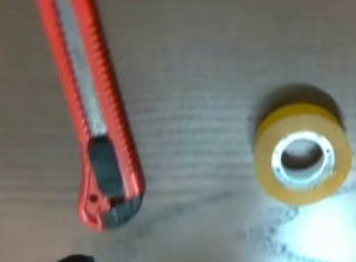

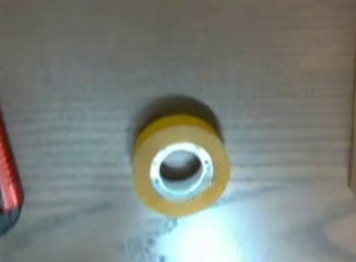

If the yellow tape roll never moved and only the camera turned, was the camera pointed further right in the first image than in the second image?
no
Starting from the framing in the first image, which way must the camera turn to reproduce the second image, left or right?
right
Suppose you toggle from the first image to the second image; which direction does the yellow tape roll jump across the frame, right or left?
left
